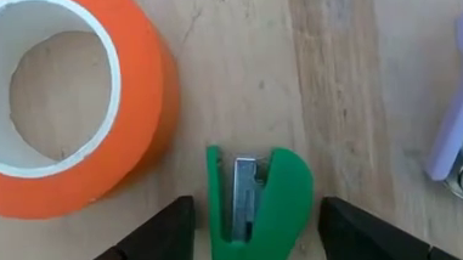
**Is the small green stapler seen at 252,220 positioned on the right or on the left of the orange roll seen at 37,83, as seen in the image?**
Right

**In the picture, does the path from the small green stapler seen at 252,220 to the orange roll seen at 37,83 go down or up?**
Up

